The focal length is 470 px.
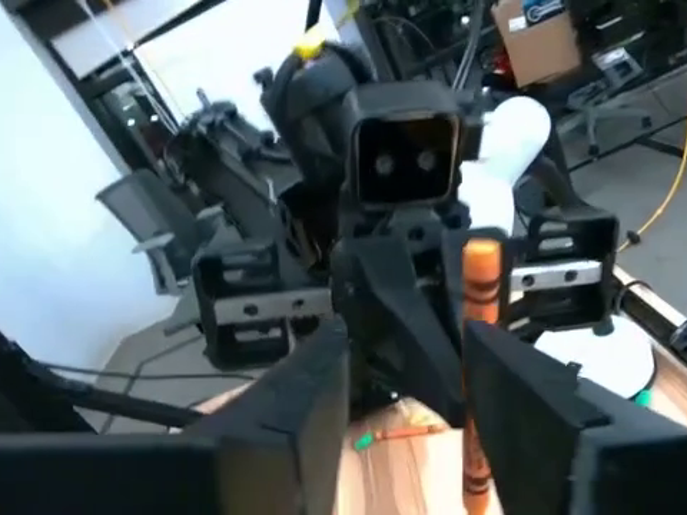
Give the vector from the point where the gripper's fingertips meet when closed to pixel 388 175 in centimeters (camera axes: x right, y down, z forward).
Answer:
(0.4, -5.5, 10.0)

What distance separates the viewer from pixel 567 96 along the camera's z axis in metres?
2.878

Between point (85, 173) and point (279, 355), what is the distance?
3.538 m

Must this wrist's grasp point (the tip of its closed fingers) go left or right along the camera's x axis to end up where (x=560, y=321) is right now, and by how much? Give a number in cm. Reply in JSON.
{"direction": "right", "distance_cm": 9.1}

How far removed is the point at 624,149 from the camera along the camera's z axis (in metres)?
2.679

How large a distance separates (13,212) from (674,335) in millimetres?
3606

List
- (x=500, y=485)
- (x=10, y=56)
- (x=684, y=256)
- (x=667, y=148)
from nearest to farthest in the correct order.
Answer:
(x=500, y=485) → (x=684, y=256) → (x=667, y=148) → (x=10, y=56)

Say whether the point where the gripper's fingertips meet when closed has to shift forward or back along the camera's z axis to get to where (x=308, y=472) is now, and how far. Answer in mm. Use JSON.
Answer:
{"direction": "back", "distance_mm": 46}

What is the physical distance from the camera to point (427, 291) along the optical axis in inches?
6.92

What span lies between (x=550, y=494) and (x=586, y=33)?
7.181ft

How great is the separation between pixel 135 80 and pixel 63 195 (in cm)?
91.0

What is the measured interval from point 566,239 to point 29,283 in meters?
3.655

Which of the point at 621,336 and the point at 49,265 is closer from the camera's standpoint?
the point at 621,336

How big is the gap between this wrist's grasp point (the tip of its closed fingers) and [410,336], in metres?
0.042

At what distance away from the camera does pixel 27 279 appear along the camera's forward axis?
10.303 feet

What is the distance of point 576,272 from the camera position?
205mm

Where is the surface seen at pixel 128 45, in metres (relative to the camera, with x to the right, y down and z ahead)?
(-1.348, -1.335, 2.964)

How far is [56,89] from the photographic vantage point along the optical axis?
311.3cm

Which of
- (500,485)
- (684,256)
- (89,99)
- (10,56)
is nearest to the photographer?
(500,485)

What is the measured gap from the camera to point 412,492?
1.612 feet

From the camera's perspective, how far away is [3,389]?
1.896ft

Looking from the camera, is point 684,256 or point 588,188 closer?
point 684,256

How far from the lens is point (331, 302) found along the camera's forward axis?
0.652 ft

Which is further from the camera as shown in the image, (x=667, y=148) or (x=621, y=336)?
(x=667, y=148)

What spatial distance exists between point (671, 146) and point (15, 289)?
13.328 ft

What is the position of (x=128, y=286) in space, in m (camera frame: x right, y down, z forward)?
(-1.563, 0.214, 3.457)

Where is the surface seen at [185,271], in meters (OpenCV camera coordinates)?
(-0.909, 0.078, 2.732)
